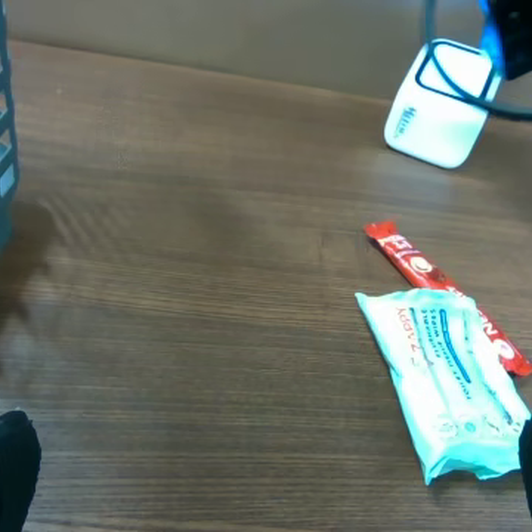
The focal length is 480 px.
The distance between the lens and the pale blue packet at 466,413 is 10 inches.
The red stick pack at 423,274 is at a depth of 14 inches.
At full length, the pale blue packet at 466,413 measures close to 5 inches.
